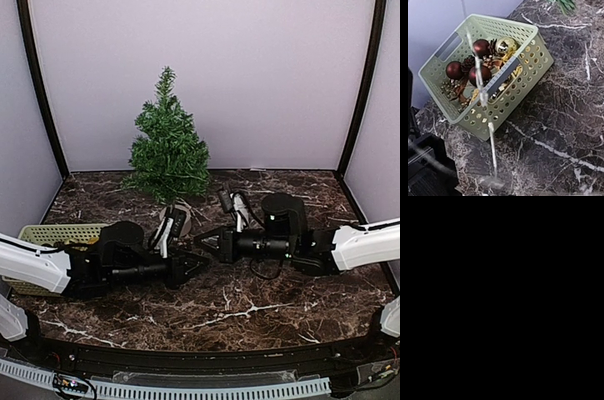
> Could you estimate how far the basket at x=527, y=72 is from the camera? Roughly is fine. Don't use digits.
Forty centimetres
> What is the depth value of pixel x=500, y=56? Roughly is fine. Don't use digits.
Fifty centimetres
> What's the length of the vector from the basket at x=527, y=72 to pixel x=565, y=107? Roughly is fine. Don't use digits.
Nine centimetres
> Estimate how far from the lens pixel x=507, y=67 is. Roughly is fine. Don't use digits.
Thirty-six centimetres
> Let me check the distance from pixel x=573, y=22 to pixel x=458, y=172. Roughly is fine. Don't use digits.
Thirty-seven centimetres
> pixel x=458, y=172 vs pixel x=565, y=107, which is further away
Pixel x=458, y=172
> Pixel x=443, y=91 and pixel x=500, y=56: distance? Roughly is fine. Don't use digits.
Seventeen centimetres
